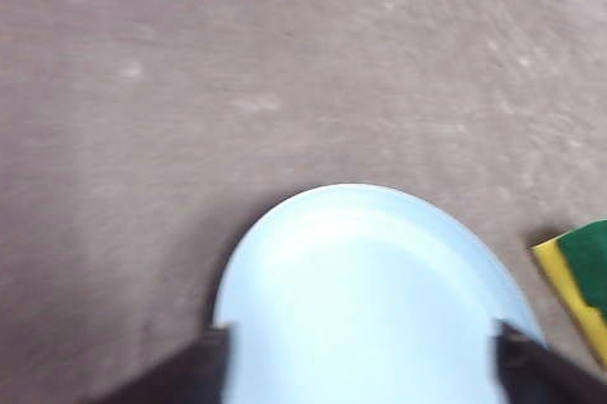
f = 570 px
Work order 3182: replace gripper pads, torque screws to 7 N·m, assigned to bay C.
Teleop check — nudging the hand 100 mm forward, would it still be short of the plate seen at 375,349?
Yes.

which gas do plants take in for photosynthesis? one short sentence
Plants take in carbon dioxide for photosynthesis.

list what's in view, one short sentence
A pale blue plate, part of a green and yellow item, dark gripper fingers and a grey-brown surface.

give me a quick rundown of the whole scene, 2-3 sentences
The camera looks down at a grey-brown surface with a pale, round dish at the bottom, partly cut off by the frame. Dark gripper fingers show at the lower edge on either side of it. Something green with a yellow border pokes in from the right, and the image is a bit blurry.

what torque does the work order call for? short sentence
The work order calls for 7 N·m.

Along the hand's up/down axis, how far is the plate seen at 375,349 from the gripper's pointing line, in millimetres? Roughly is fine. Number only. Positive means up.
-107

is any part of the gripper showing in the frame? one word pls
Yes

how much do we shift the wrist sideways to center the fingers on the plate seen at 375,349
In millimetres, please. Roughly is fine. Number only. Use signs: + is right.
6

